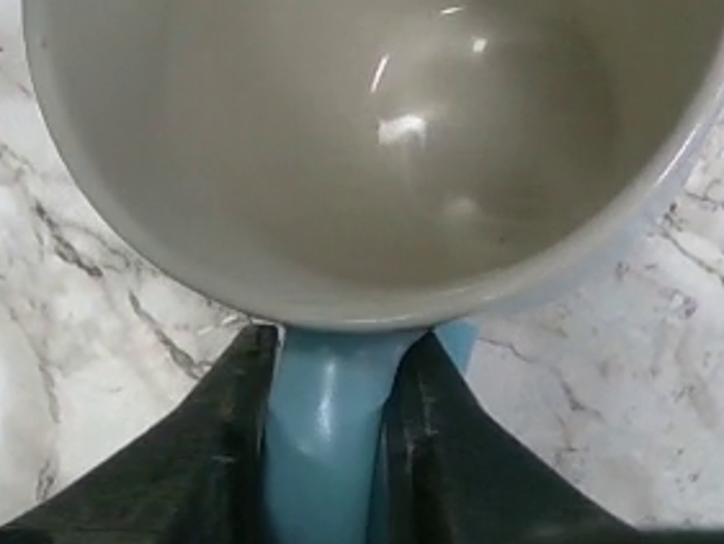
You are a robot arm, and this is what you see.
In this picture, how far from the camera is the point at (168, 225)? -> 12.1 centimeters
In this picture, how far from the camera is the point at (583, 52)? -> 16.1 centimeters
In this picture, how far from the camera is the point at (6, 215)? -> 29.6 centimeters
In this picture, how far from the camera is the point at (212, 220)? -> 13.5 centimeters
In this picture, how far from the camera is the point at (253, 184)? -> 15.2 centimeters
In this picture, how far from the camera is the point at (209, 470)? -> 9.1 centimeters
